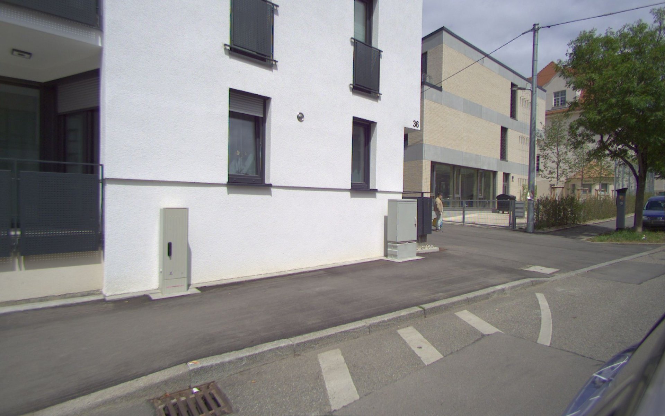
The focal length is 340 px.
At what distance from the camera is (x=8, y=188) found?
413cm

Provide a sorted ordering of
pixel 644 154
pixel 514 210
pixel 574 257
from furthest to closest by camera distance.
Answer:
pixel 514 210
pixel 644 154
pixel 574 257

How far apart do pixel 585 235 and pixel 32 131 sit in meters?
17.3

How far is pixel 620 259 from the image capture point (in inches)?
345

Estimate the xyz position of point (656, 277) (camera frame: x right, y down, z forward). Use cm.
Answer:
(660, 141, 691)

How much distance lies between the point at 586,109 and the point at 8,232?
16.4 m

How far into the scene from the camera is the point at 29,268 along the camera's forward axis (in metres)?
4.36

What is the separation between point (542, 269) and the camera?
24.8 feet

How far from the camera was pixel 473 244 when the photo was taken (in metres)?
11.0

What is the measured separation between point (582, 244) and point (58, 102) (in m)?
14.3

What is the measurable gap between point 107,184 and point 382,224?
18.9 feet

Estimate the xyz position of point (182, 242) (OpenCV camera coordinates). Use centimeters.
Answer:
(-216, 55, 511)

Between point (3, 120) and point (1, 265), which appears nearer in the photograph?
point (1, 265)

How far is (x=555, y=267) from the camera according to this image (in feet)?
25.4

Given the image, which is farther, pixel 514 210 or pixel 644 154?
pixel 514 210

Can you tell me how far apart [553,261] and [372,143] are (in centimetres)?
526

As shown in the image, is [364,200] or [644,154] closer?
[364,200]

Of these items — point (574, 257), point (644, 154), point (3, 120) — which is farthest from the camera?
point (644, 154)

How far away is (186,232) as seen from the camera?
5430 millimetres

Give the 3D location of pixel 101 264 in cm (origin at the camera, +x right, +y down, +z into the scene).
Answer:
(-320, 83, 486)

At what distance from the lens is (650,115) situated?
12.6 metres

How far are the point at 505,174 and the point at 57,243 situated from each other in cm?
2955

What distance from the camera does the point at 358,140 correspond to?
8394mm
